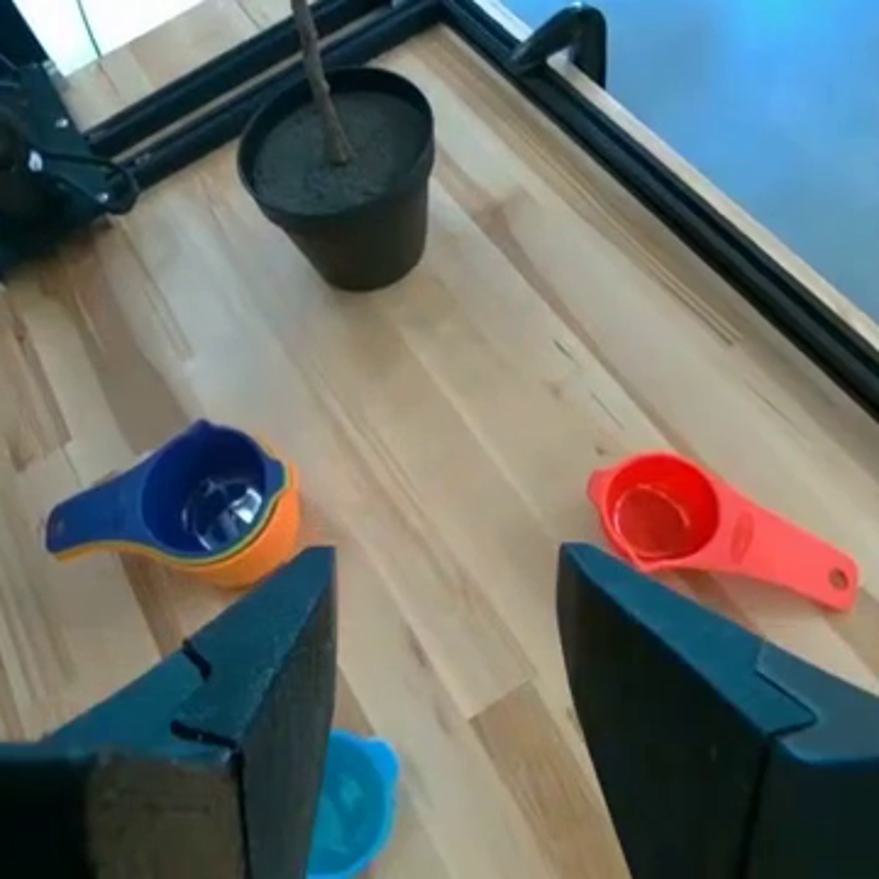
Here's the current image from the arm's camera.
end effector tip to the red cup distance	0.340 m
